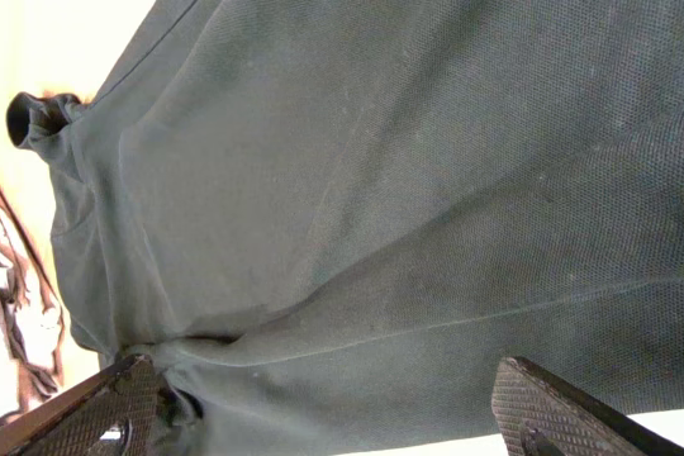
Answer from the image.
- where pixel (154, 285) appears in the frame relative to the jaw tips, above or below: Above
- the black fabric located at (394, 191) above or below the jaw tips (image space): Above
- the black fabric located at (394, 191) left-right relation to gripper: Right
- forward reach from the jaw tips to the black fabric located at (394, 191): 0.099 m
